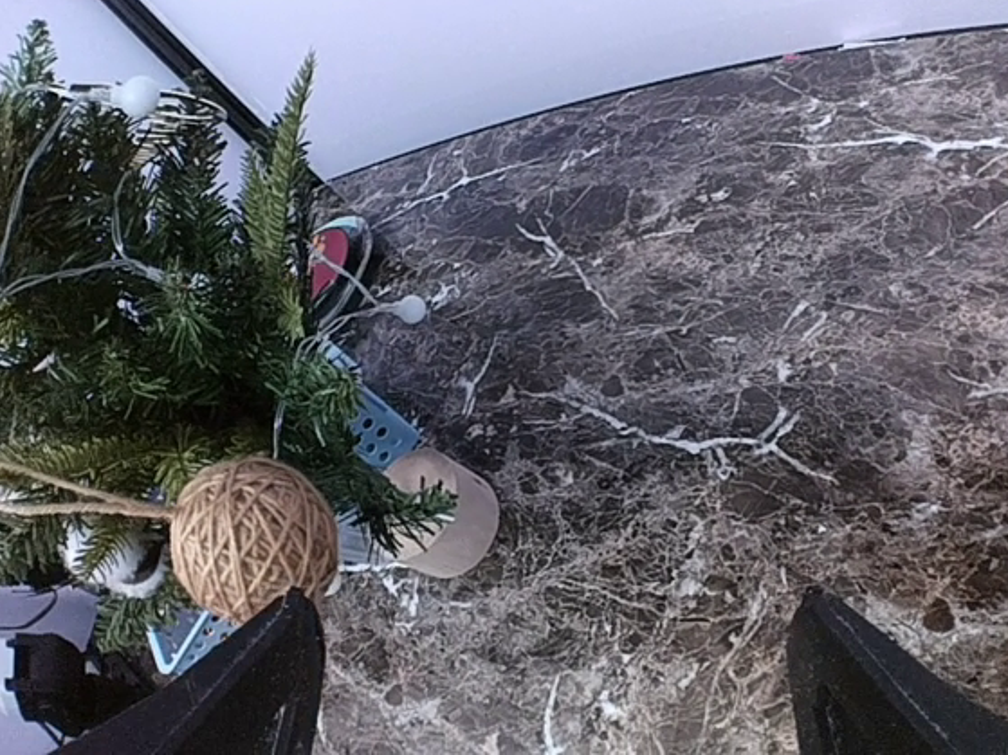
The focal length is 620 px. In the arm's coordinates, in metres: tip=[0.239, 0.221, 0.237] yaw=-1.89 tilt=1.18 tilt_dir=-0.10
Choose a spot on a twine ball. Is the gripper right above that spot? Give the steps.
Twine ball: pixel (251, 536)
Spot straight below the gripper: (780, 690)
Gap right in the picture ≈ -0.098 m
Gap up in the picture ≈ 0.031 m
Picture right, in the arm's axes = (cos(yaw), sin(yaw)) = (cos(-1.89), sin(-1.89)) = (-0.314, -0.949)
Picture up, in the arm's axes = (-sin(yaw), cos(yaw)) = (0.949, -0.314)
Move = gap right · picture right + gap up · picture up = -0.098 · (-0.314, -0.949) + 0.031 · (0.949, -0.314) = (0.060, 0.083) m
Target = tip + move = (0.239, 0.221) + (0.060, 0.083) = (0.299, 0.304) m
Length of the move = √(0.060² + 0.083²) = 0.102 m
Lined up (within 0.02 m)? 0.102 ≥ 0.02, so no
